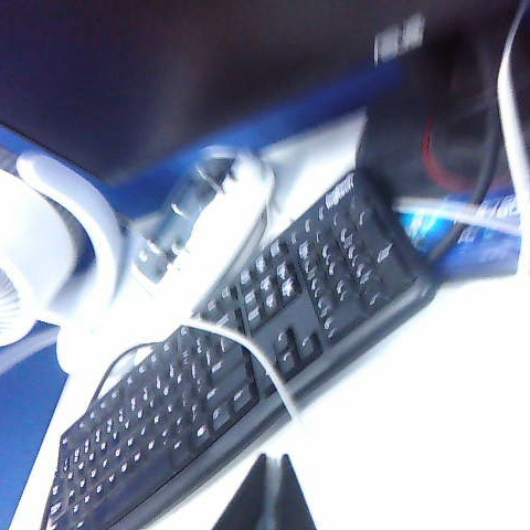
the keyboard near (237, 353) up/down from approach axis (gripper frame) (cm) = down: 19.2
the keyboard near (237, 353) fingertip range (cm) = 31.6
